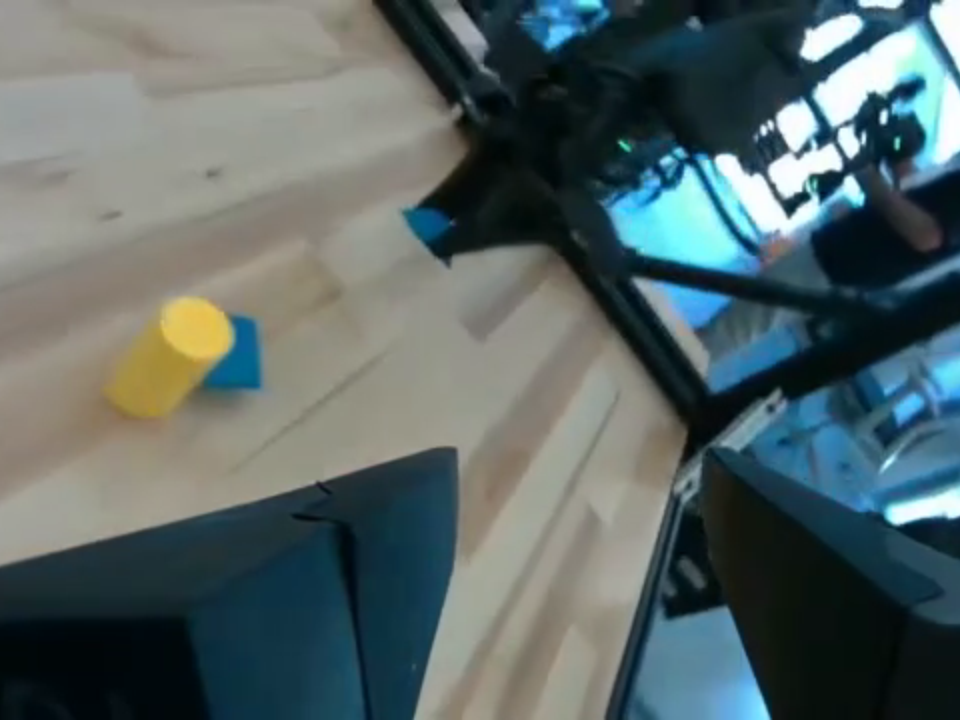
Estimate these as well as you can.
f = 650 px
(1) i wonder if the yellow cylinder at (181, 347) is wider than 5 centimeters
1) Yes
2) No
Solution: 2
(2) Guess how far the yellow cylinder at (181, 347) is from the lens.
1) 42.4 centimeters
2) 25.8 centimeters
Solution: 2
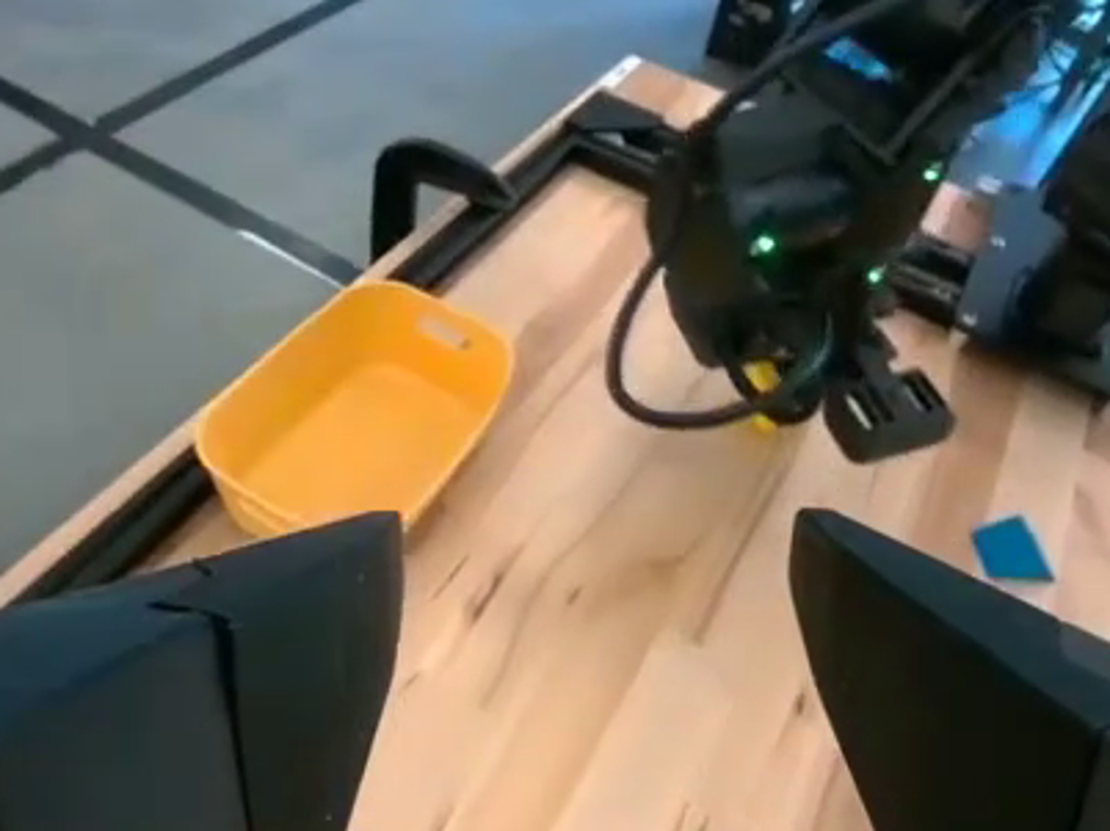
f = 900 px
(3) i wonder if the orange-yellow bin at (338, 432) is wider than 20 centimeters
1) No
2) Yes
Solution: 1
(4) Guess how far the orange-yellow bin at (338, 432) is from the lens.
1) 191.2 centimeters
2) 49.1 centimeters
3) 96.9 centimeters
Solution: 2
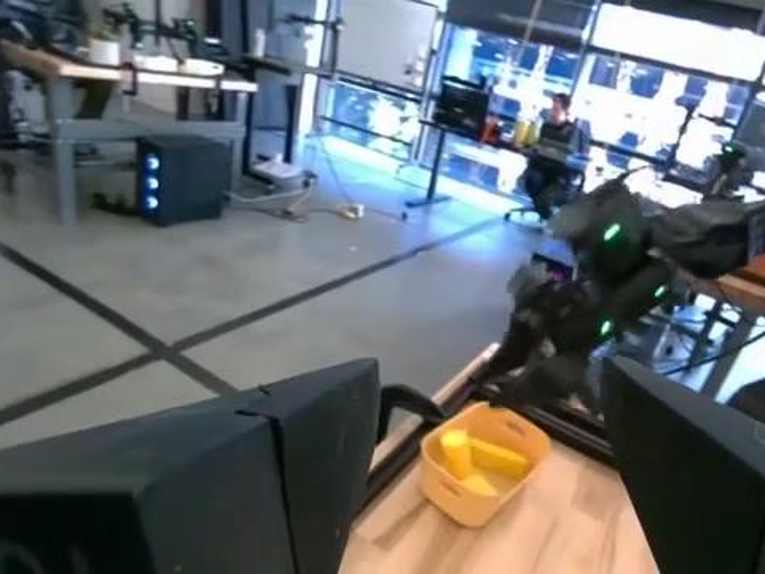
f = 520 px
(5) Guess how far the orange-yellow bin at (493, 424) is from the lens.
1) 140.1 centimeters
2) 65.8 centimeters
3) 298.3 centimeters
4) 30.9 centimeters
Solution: 2
